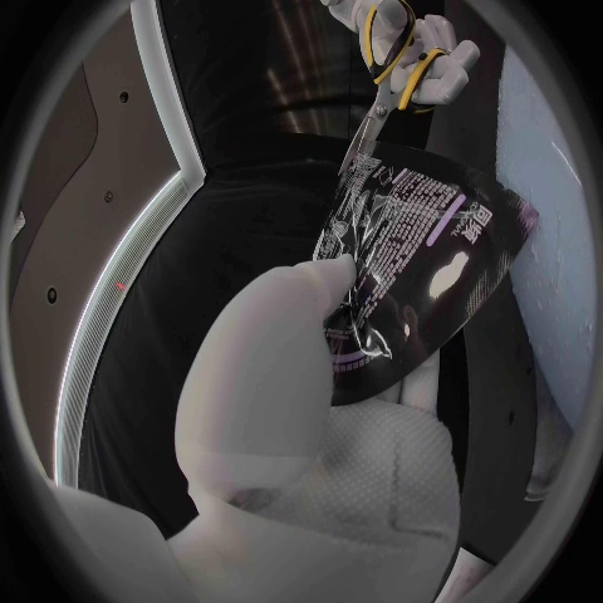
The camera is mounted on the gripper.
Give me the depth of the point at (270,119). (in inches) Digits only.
34.3
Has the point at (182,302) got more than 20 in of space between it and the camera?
yep
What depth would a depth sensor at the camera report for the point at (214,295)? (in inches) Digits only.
28.0
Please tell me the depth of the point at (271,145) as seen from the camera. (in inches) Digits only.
38.9
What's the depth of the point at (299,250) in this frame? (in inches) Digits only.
29.5
